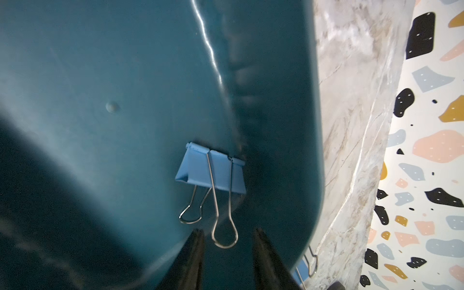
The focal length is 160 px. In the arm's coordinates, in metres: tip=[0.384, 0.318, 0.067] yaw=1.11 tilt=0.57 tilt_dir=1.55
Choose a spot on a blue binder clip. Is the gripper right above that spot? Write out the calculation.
Blue binder clip: pixel (208, 169)
Going straight down, the gripper lands at: (203, 199)
Gap right in the picture ~ 0.001 m
Gap up in the picture ~ 0.028 m
Picture right, in the arm's axes = (cos(yaw), sin(yaw)) = (cos(1.11), sin(1.11)) = (0.445, 0.896)
Picture up, in the arm's axes = (-sin(yaw), cos(yaw)) = (-0.896, 0.445)
Move = gap right * picture right + gap up * picture up = 0.001 * (0.445, 0.896) + 0.028 * (-0.896, 0.445) = (-0.025, 0.013) m
New position = tip + move = (0.384, 0.318) + (-0.025, 0.013) = (0.359, 0.331) m
Distance to move = sqrt((-0.025)**2 + 0.013**2) = 0.028 m
Lined up (within 0.02 m)? 0.028 >= 0.02, so no
